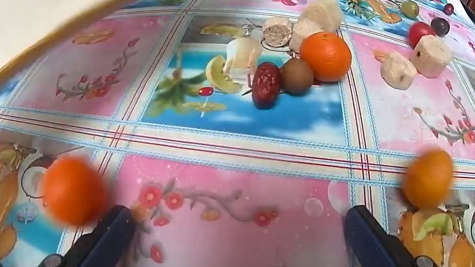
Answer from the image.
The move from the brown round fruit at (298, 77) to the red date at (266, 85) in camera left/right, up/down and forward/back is 20 mm to the left, 6 mm down and 3 mm back.
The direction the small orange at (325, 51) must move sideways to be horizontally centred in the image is left.
